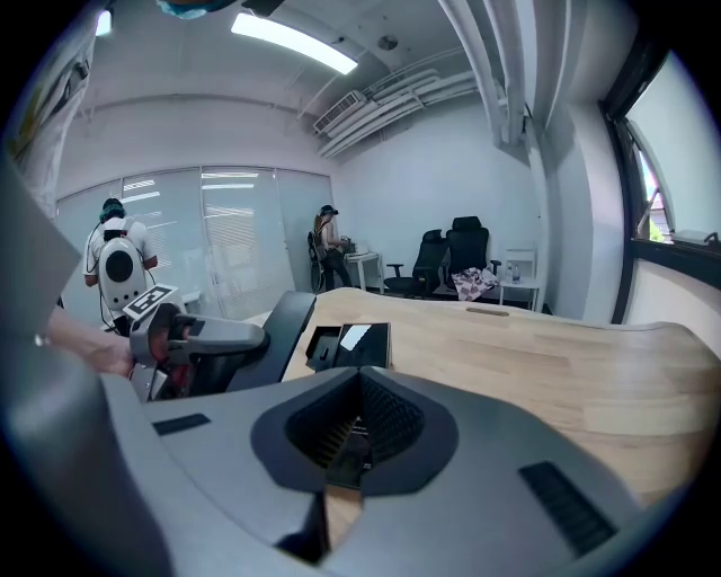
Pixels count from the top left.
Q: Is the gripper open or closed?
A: The gripper's jaws look nearly closed, with a small gap between them.
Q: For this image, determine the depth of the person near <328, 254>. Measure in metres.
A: ~2.48 m
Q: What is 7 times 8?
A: It's 56.
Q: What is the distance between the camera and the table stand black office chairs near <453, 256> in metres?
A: ~1.93 m
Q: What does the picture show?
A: A fisheye view over a gripper at a light wooden table with a small open black box on it, in a white room with two people, black office chairs and glass panels behind.
